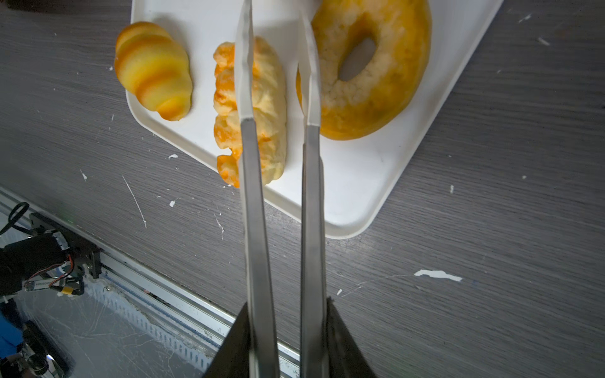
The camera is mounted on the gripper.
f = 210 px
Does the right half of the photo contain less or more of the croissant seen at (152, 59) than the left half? less
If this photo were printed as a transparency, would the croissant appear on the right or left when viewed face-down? right
